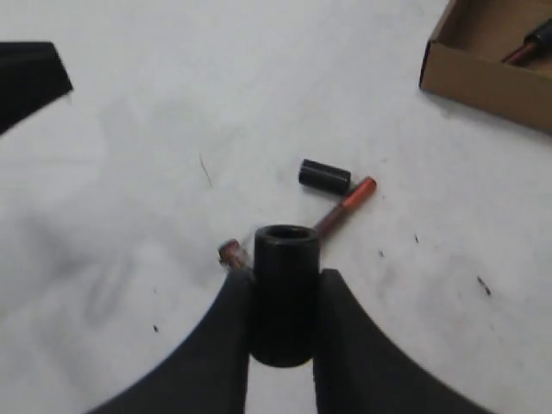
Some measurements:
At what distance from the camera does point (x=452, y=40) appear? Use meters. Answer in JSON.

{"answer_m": 0.314}

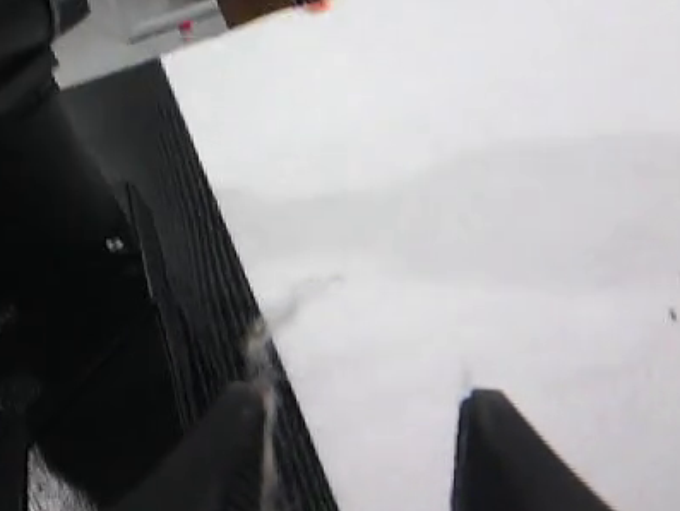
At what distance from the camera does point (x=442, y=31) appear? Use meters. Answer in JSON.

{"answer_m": 0.566}

